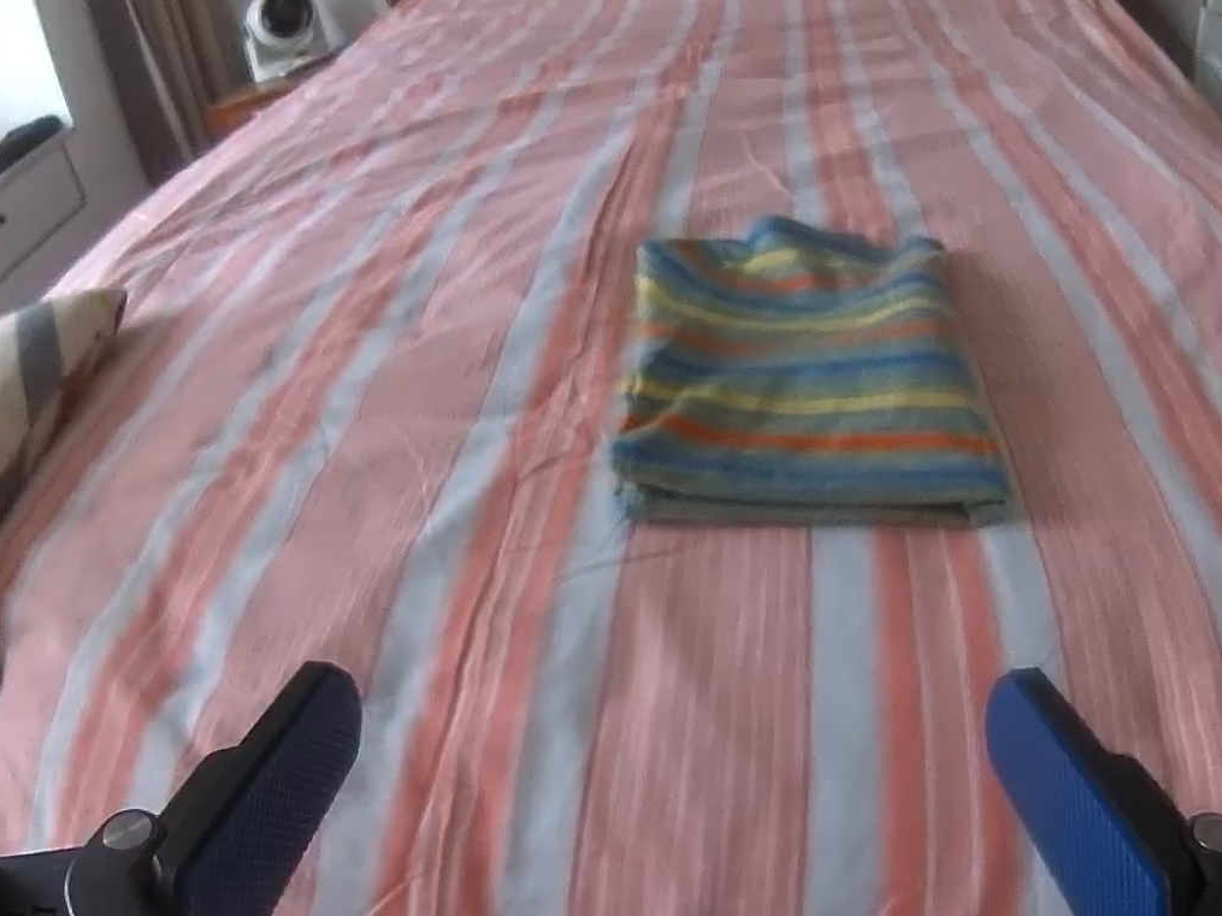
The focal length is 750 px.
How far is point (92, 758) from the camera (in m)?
0.259
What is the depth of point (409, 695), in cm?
28.9
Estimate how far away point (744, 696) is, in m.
0.278
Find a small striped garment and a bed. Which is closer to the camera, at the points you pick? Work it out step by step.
Small striped garment: at (807, 386), depth ≈ 39.6 cm
Bed: at (741, 25), depth ≈ 106.1 cm
Comparison: 39.6 < 106.1
Closer: small striped garment
